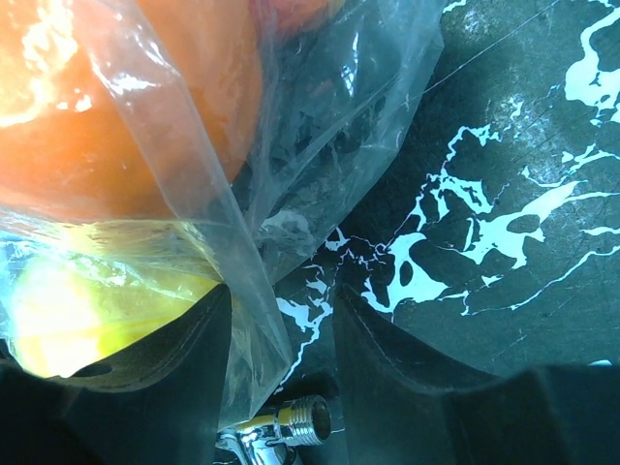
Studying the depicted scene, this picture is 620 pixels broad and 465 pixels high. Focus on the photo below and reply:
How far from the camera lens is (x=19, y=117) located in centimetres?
7.8

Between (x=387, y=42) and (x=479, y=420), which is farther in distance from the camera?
(x=387, y=42)

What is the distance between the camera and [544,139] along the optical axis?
13.3cm

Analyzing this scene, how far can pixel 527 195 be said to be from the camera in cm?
13.9

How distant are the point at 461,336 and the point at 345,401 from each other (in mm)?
62

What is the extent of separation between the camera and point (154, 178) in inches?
3.85

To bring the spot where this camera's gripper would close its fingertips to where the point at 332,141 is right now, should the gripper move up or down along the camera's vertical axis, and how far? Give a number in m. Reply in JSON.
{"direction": "up", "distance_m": 0.052}

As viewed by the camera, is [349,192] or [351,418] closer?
[351,418]

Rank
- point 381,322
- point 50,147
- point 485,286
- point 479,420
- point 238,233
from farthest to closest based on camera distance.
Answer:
1. point 485,286
2. point 238,233
3. point 381,322
4. point 50,147
5. point 479,420

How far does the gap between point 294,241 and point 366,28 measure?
0.254 feet

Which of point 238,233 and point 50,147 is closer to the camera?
point 50,147

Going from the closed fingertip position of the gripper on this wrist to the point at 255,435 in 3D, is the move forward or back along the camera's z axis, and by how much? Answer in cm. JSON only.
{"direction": "forward", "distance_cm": 3.4}

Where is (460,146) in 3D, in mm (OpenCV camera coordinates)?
(49, -28, 140)

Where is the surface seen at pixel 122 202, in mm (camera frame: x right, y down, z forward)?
(-45, -7, 98)

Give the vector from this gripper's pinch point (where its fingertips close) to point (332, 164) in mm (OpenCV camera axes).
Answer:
(18, -45, 1)

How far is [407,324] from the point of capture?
16.6 cm

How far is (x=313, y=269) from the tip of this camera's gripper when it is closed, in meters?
0.025

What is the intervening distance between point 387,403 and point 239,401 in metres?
0.121

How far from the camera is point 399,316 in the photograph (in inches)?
6.53

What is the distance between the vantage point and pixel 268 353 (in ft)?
0.573

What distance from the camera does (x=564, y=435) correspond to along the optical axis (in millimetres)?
32

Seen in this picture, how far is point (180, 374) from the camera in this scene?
0.076m

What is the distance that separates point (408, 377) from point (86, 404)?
0.160 feet

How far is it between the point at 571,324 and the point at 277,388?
12.2cm

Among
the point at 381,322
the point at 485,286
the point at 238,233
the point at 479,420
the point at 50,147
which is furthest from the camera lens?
the point at 485,286

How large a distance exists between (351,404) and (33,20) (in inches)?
4.32

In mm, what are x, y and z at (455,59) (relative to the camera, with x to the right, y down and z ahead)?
(45, -53, 132)
